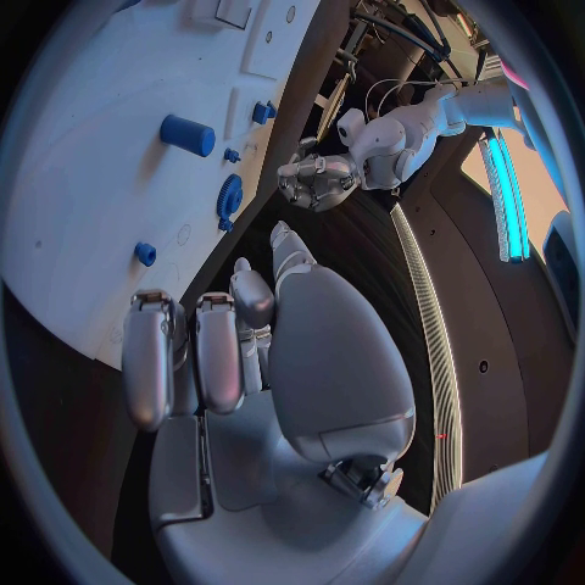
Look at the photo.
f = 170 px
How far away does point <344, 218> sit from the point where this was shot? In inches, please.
around 58 in

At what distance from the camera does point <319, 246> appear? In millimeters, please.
around 1106 mm

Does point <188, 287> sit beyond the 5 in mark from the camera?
yes

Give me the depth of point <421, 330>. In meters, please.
around 1.25 m

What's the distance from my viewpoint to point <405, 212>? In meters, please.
around 2.25 m

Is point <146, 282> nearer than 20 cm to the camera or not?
yes

